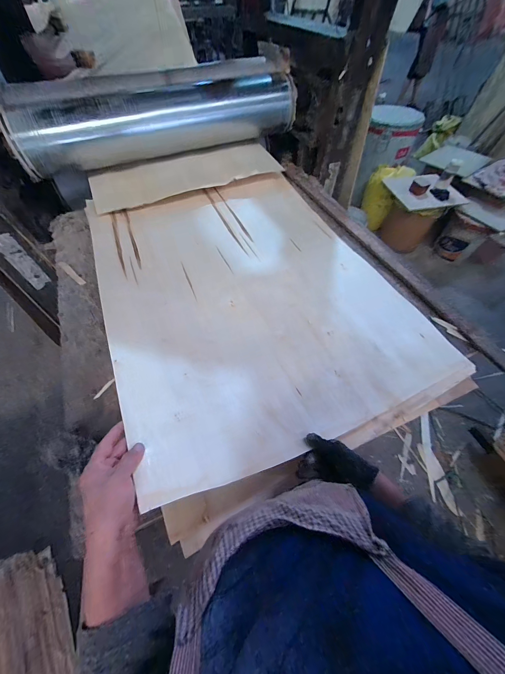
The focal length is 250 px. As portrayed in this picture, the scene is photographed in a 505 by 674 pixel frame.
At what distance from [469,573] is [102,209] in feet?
4.395

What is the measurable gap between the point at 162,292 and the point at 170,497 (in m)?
0.553

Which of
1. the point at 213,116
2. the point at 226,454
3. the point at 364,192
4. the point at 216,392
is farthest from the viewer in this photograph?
the point at 364,192

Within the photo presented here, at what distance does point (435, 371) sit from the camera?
2.084 ft

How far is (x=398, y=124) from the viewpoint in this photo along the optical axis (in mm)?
1726

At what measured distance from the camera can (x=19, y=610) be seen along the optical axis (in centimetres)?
78.0

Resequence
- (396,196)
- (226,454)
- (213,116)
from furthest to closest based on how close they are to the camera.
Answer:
(396,196) > (213,116) > (226,454)

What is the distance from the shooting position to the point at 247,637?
0.635ft

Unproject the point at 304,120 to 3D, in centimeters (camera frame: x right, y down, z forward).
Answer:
(24.9, -102.9, 117.4)

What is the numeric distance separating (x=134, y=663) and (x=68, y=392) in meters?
0.556

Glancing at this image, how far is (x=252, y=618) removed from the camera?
20.5 centimetres

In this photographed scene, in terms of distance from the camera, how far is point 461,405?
135.8 cm

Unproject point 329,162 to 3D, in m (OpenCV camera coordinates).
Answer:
(0.363, -0.825, 1.170)

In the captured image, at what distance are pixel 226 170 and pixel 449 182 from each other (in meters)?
1.599

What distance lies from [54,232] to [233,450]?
107.6 cm

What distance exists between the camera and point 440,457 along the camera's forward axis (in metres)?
1.225

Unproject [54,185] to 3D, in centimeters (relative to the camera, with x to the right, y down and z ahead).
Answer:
(-87.6, -67.0, 109.0)

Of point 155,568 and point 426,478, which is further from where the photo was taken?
point 426,478

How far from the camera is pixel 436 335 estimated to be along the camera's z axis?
696 millimetres

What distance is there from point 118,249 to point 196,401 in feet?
2.126

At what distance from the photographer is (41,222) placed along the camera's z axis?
1.084 m

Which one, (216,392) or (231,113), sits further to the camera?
(231,113)

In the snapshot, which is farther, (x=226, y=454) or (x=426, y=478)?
(x=426, y=478)
